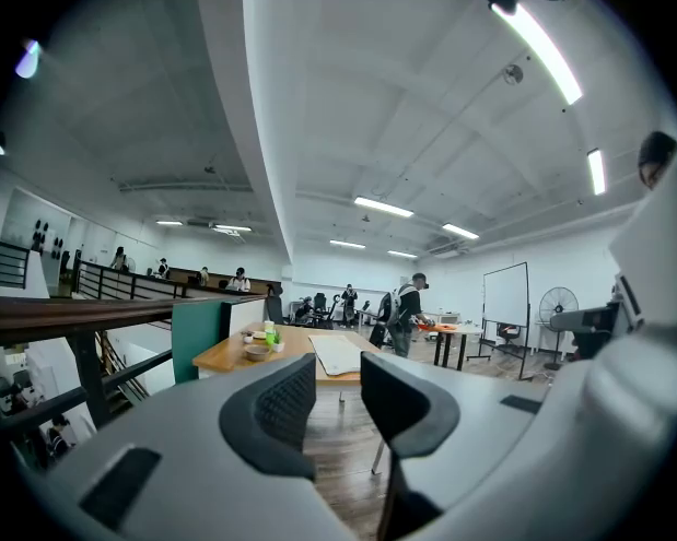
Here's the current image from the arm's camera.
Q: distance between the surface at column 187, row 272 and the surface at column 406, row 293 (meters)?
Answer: 6.75
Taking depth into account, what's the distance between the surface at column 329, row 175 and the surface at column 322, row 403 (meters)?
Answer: 3.79
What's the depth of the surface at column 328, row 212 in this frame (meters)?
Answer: 4.47
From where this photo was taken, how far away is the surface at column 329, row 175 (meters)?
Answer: 3.17
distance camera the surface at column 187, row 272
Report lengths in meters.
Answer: 4.61
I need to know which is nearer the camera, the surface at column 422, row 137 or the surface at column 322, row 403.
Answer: surface at column 322, row 403
